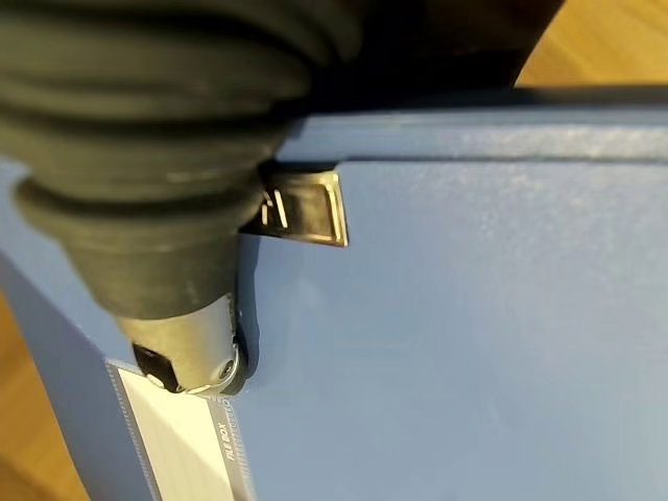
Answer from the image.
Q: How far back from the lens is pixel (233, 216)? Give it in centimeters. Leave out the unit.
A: 7.4
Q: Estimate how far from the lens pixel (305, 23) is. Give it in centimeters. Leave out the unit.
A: 6.2
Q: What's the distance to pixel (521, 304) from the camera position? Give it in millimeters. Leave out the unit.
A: 63
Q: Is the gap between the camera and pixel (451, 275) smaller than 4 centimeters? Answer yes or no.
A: No
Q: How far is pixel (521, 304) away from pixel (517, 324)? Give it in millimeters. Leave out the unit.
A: 4
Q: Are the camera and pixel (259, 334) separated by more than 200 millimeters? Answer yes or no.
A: No
